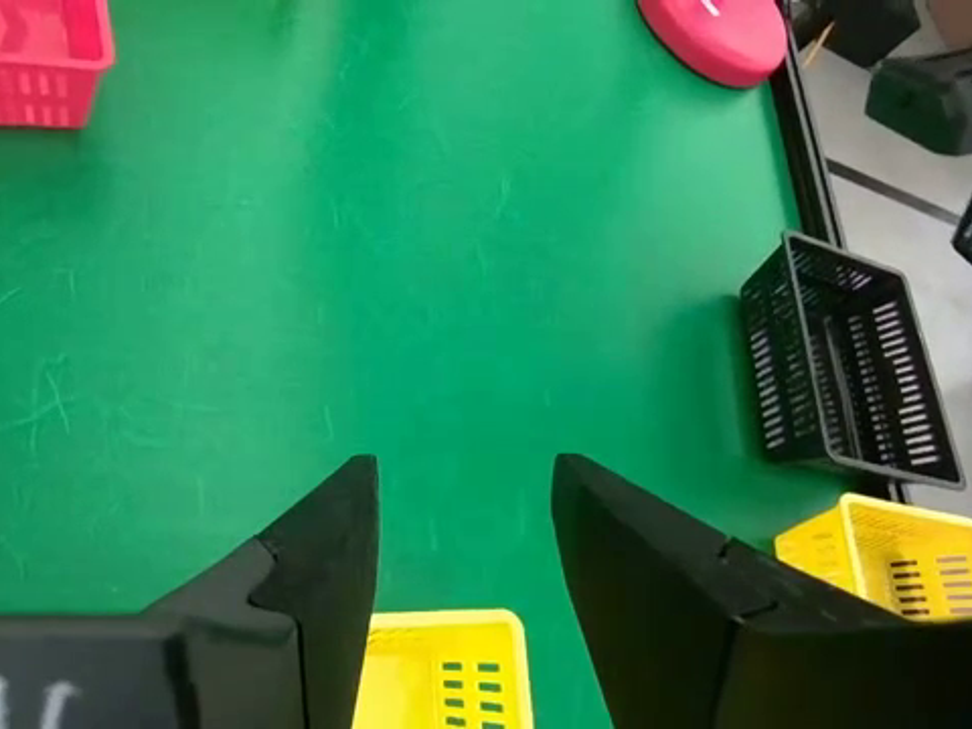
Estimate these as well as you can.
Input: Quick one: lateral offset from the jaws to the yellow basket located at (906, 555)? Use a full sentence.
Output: Lining my fingers up with the yellow basket located at (906, 555) takes a sideways move of 295 mm to the right.
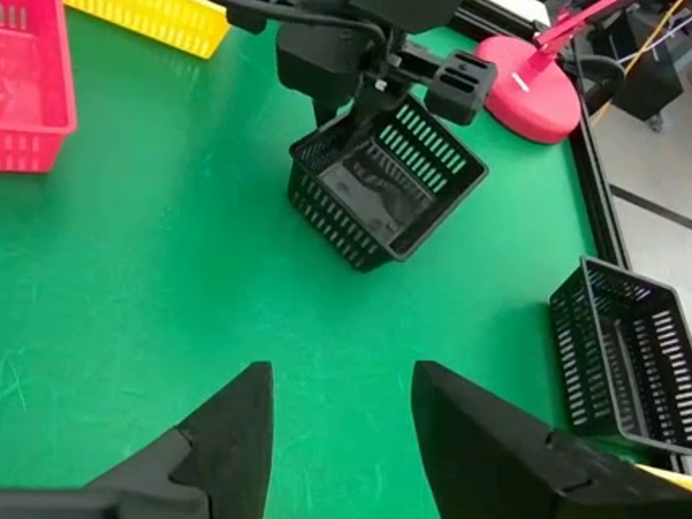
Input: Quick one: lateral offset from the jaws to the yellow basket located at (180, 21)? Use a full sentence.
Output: Lining my fingers up with the yellow basket located at (180, 21) takes a sideways move of 99 mm to the left.
